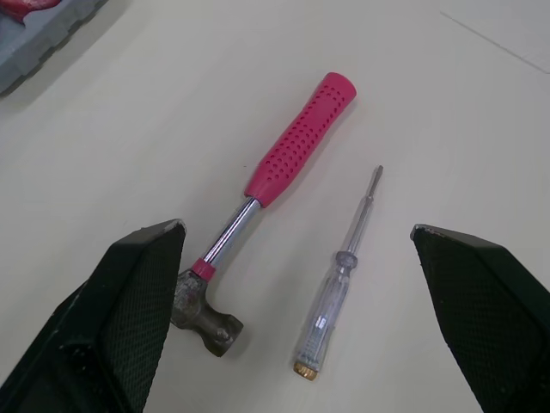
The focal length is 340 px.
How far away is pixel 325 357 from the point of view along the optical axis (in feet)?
0.616

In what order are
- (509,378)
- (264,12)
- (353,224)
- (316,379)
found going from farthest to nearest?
(264,12) > (353,224) > (316,379) > (509,378)

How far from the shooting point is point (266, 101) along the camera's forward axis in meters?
0.223

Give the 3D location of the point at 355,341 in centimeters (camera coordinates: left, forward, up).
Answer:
(-4.6, 19.1, -7.4)

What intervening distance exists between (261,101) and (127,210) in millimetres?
108

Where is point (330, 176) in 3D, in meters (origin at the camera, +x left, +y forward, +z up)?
(-0.036, 0.215, 0.022)

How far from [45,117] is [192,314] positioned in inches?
5.73

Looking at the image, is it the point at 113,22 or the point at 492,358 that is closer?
the point at 492,358

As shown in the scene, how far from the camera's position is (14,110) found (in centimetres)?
19.6

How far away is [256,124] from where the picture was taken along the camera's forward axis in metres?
0.218

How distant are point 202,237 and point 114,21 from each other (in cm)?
15.5

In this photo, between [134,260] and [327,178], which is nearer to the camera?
[134,260]

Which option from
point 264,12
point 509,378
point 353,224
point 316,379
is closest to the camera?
point 509,378

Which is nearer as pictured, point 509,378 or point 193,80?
point 509,378

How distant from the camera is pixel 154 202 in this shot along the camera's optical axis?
0.646ft

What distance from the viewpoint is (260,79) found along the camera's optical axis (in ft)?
0.742

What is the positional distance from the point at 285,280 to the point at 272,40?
16.5 centimetres

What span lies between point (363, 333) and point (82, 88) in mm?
223

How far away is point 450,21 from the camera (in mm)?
261

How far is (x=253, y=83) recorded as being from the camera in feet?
0.737

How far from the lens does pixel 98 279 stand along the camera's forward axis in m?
0.064

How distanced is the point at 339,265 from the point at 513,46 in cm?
23.2

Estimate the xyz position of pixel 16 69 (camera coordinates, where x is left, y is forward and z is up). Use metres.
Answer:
(0.146, 0.189, 0.080)
